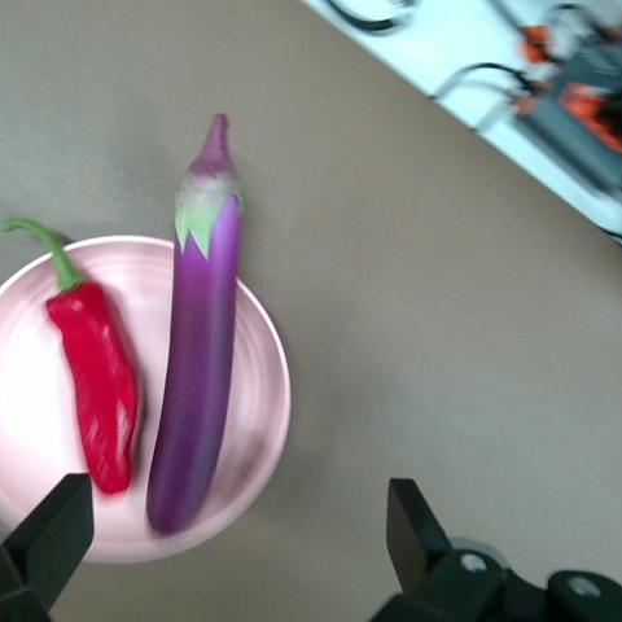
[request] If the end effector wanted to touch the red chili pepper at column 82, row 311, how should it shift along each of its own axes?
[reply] left by 9.7cm, up by 5.4cm, forward by 12.3cm
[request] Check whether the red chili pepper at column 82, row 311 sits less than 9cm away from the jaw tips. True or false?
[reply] false
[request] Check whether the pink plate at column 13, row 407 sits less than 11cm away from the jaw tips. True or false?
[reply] false
